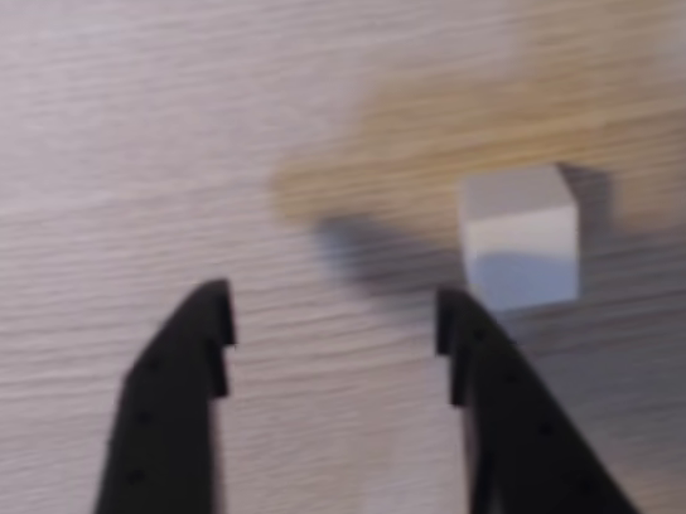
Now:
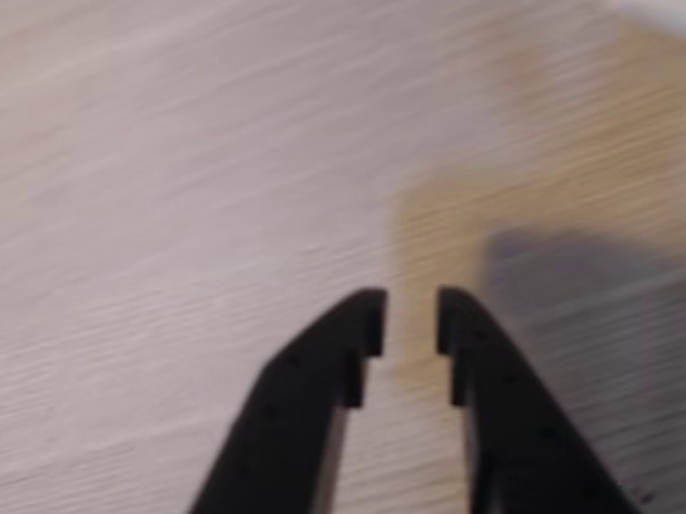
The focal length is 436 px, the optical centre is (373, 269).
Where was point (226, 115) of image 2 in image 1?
out of view
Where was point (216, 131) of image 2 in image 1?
out of view
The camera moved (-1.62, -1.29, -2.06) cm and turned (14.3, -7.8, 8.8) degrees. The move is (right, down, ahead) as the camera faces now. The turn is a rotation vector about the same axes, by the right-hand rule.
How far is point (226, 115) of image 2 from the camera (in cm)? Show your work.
Same point in image 1: out of view, so can't triangulate
Estimated depth ≈ 16.6 cm
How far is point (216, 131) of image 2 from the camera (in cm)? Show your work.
Same point in image 1: out of view, so can't triangulate
Estimated depth ≈ 16.6 cm
